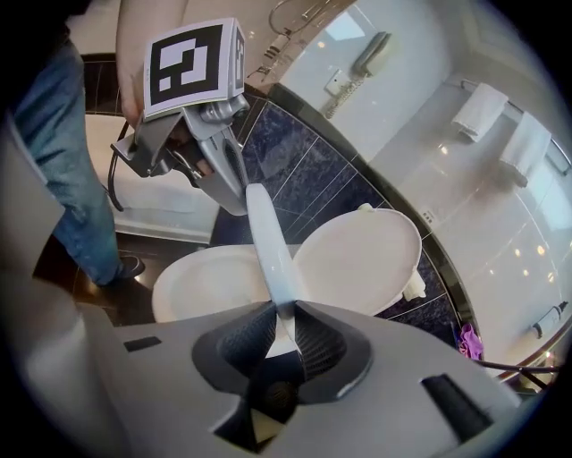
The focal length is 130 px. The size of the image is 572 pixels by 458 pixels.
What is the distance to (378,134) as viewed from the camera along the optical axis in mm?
480

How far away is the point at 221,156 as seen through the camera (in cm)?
12.1

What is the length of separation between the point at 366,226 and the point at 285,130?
44.0 cm

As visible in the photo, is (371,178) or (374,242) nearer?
(374,242)

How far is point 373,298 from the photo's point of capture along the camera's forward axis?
1.135 feet

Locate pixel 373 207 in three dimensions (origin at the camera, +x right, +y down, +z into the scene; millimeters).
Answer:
(421, -131, 584)

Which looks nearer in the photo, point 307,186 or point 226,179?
point 226,179

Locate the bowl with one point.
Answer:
(201, 284)

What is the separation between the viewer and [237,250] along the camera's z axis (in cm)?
49.4

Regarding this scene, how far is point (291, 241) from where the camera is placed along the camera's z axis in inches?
42.46

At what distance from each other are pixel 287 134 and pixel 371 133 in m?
0.401

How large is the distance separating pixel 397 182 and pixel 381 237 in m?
0.339

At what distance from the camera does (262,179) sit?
1.825 ft

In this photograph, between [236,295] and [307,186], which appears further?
[307,186]

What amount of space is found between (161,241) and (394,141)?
4.490 ft

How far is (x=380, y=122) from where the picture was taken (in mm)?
428

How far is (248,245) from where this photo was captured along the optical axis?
0.527 meters

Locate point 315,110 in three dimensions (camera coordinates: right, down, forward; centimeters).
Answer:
(9.8, -42.9, 36.6)
